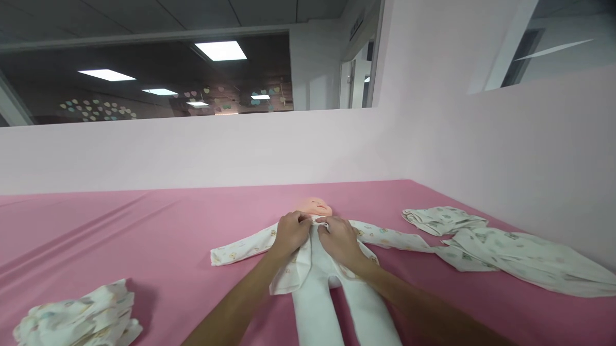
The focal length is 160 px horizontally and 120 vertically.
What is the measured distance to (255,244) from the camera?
382 mm

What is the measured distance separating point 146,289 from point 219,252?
0.15 meters

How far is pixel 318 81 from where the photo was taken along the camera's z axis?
188.1 cm

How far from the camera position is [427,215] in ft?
1.82

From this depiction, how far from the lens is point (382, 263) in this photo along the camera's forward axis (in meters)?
0.39

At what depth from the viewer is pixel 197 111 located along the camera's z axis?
202.4cm

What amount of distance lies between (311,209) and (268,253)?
0.20 metres

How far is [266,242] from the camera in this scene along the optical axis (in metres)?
0.39

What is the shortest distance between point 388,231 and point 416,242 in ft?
0.25

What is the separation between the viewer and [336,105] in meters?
2.02

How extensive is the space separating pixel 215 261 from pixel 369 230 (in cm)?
37.8

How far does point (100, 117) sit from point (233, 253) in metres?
3.73

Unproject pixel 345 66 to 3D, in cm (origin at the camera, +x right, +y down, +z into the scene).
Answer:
(36.2, -143.9, 177.0)

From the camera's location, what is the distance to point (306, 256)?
302 mm

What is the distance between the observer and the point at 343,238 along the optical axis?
0.977ft

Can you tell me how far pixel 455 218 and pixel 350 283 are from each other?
44.7 centimetres

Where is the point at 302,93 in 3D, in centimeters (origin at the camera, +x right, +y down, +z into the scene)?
(-7.7, -122.7, 195.5)

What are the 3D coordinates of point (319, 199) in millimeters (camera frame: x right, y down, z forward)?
(31, 112, 523)
